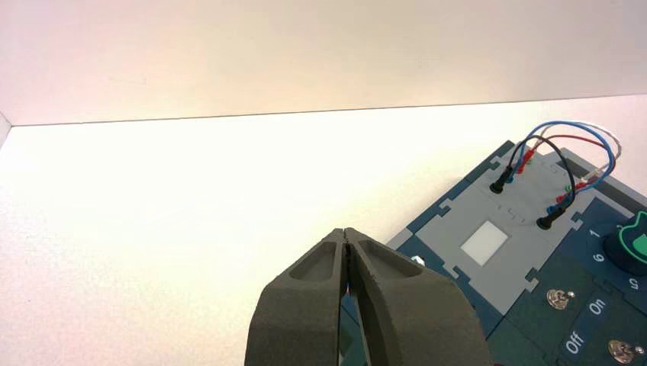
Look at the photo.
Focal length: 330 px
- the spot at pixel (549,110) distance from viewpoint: 59.7 cm
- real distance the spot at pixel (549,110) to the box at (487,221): 40.1 cm
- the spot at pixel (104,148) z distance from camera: 46.4 cm
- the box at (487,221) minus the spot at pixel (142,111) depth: -16.1 cm
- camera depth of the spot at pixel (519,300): 28.5 cm
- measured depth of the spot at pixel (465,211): 33.8 cm
